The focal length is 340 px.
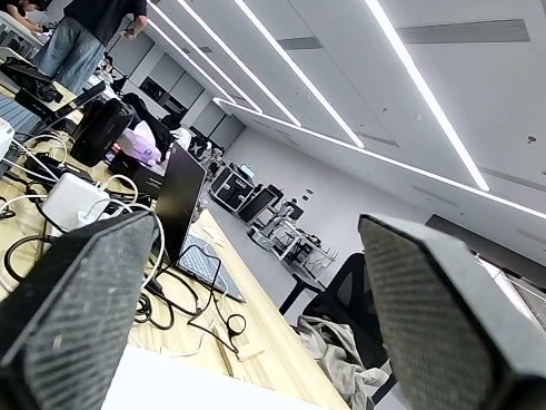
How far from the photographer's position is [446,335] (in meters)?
0.062

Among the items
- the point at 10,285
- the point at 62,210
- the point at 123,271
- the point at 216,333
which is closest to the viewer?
the point at 123,271

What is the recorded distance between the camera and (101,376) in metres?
0.068

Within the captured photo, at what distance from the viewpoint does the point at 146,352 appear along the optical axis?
0.434 metres

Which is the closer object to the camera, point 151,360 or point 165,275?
point 151,360

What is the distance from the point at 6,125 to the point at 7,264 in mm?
202

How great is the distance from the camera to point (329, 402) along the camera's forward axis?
2.420 ft

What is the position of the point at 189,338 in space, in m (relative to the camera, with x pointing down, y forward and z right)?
(0.225, 0.559, -0.142)

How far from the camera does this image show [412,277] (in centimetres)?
7.3

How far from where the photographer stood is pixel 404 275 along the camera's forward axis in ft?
0.249

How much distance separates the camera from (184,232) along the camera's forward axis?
0.748 metres

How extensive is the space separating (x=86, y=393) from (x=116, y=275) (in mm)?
23

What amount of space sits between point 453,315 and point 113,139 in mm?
1079

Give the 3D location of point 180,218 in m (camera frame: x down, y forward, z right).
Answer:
(0.033, 0.793, -0.221)

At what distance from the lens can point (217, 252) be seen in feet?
3.860

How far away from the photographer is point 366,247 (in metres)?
0.095

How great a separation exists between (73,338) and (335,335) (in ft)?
5.700

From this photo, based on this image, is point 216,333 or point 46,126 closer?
point 216,333

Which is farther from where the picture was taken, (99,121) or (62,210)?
(99,121)

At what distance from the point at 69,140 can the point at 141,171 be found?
231mm

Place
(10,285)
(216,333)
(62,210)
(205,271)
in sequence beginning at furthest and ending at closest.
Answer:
(205,271) → (216,333) → (62,210) → (10,285)

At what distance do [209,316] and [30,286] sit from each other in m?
0.662

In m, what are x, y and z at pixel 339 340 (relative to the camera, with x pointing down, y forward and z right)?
(0.648, 1.613, 0.318)
